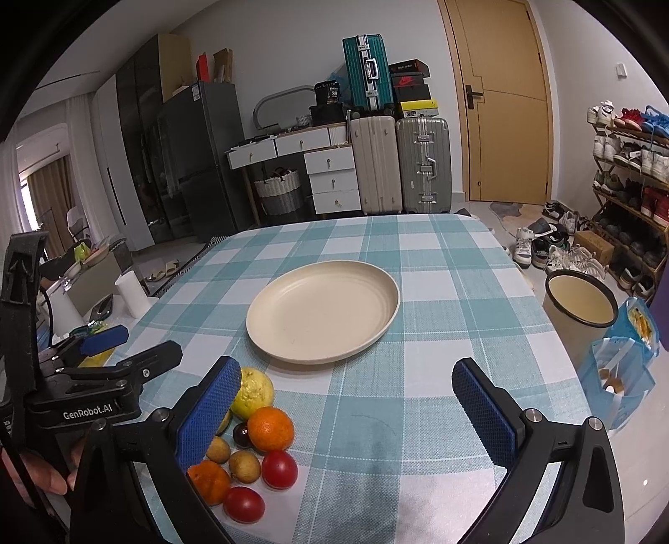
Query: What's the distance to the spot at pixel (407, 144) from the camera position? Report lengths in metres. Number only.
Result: 1.444
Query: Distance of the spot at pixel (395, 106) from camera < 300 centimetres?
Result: Yep
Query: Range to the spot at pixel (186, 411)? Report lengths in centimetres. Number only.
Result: 6.5
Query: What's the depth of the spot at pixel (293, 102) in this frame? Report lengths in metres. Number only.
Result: 1.687
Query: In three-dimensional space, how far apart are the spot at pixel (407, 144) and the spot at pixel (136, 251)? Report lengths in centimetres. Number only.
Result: 330.1
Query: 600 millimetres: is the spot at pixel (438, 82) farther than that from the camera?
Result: Yep
